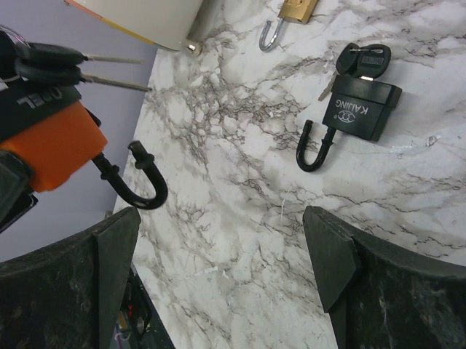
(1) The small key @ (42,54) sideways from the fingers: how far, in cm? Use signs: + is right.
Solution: -6.9
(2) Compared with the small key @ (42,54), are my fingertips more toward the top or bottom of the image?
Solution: bottom
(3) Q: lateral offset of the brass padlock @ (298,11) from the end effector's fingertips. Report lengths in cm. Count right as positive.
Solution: 8.7
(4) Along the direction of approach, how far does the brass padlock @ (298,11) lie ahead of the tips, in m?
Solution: 0.278
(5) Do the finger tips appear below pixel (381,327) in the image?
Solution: no
